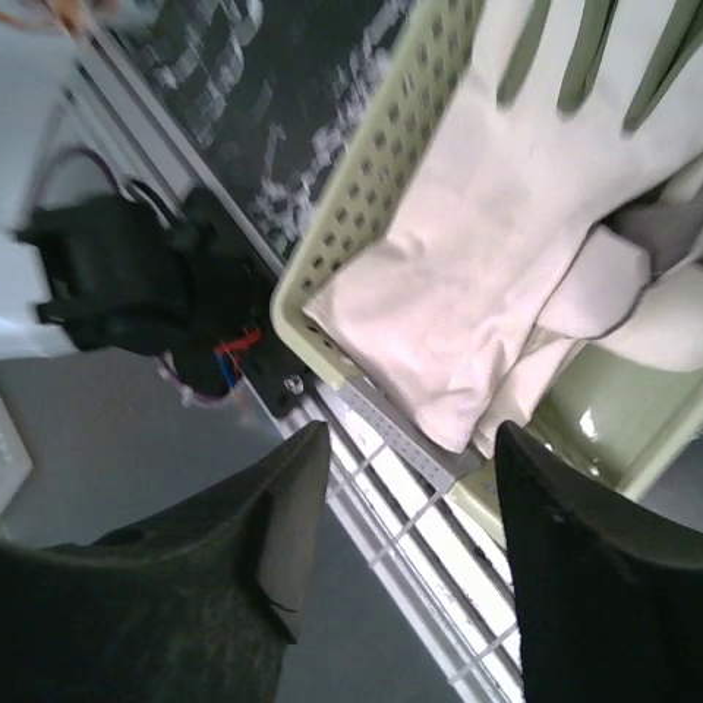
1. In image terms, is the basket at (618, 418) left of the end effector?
Nope.
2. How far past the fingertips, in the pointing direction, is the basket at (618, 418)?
About 94 millimeters.
